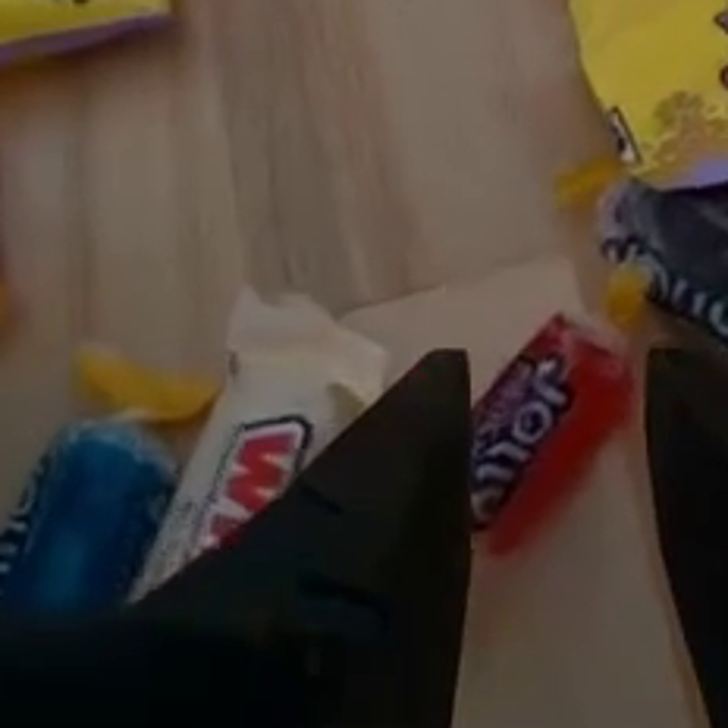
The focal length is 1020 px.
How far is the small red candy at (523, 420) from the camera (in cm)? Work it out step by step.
Actual size ≈ 1.6 cm
Endpoints: (487, 392), (586, 469)
Size in the image = √((586 - 487)² + (469 - 392)²) = 125 px
Depth = focal length × actual size / size in the image = 1020 × 1.6 / 125 = 13.1 cm
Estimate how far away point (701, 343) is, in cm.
12.7
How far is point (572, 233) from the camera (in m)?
0.14
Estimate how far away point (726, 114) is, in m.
0.12
